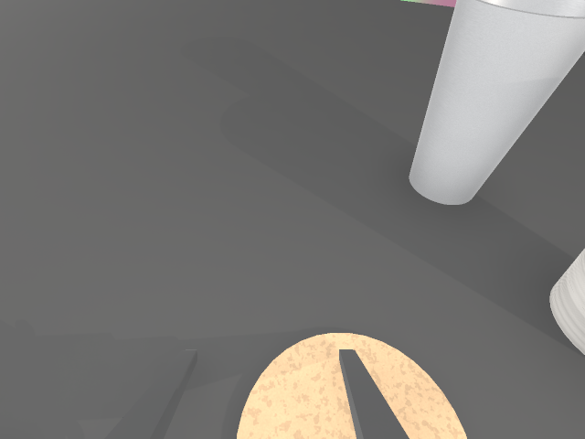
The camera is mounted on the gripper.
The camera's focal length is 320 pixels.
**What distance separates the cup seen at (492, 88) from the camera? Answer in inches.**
6.3 inches

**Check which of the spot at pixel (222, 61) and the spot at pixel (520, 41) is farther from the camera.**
the spot at pixel (222, 61)

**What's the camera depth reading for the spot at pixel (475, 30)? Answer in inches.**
5.9 inches

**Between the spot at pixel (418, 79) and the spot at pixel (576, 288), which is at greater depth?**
the spot at pixel (418, 79)

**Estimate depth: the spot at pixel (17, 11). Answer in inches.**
18.5 inches

